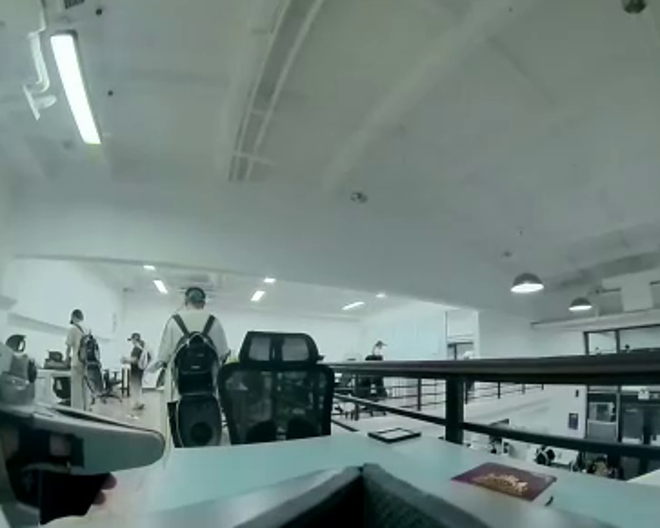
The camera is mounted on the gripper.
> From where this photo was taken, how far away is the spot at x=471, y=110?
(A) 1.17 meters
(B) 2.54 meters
(B)
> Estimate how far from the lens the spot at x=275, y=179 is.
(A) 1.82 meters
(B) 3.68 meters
(B)
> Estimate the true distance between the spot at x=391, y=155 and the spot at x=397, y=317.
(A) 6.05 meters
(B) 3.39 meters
(B)
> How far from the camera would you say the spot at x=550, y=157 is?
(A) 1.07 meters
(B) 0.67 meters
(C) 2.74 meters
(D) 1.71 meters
(C)
